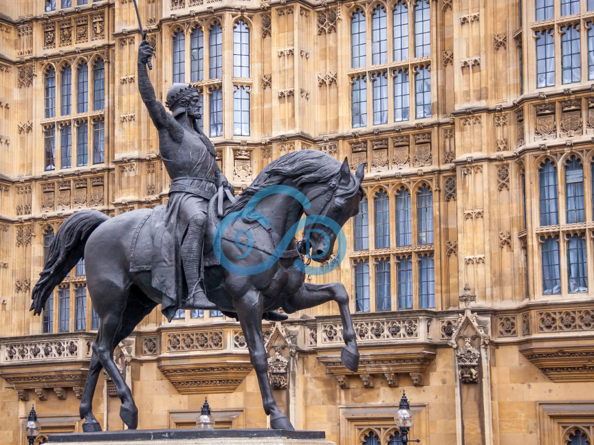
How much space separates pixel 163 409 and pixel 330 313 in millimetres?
5146

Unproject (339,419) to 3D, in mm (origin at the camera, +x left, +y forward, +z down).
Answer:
(-1047, 27660, 4816)

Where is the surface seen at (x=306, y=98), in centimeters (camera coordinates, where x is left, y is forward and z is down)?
(-26, 2958, -323)

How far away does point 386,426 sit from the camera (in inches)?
1074

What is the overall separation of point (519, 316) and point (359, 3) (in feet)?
30.7

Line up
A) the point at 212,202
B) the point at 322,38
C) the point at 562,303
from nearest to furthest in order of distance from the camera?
the point at 212,202 → the point at 562,303 → the point at 322,38

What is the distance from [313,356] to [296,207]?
693 inches

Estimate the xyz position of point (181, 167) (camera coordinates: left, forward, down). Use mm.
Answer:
(1161, 11440, -551)

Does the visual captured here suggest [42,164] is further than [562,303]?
Yes

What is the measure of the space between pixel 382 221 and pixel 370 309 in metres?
2.25

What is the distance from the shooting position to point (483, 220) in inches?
1039

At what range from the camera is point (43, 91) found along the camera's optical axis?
3382cm

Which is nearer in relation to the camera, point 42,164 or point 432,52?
point 432,52

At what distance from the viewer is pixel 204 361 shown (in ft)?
94.1

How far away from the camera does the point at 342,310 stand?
10581 mm

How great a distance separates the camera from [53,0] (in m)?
34.2

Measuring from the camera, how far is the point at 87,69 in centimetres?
3313

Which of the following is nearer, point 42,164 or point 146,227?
point 146,227

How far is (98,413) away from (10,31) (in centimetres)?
1210

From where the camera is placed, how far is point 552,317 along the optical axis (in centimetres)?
2484

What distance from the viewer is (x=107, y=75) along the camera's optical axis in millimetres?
32635

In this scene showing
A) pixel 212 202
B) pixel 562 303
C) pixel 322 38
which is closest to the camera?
pixel 212 202

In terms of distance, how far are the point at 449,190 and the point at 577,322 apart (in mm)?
4877
